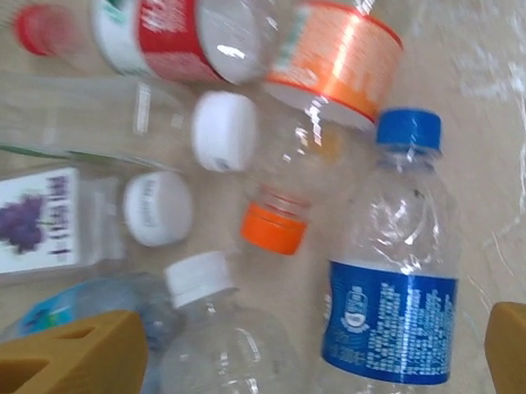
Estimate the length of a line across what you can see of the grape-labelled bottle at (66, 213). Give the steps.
Actual span ~ 5.8 cm
Endpoints: (62, 165), (73, 271)
Apparent span = sqrt((73 - 62)**2 + (271 - 165)**2) = 107 px
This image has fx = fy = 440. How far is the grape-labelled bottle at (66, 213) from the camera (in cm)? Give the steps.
Distance from the camera = focal length * actual span / apparent span = 440 * 5.8 / 107 = 23.9 cm
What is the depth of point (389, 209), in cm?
18.5
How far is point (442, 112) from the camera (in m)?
0.233
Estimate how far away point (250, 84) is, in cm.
23.5
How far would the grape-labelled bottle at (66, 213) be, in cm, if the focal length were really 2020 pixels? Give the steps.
Distance from the camera = focal length * actual span / apparent span = 2020 * 5.8 / 107 = 109.5 cm
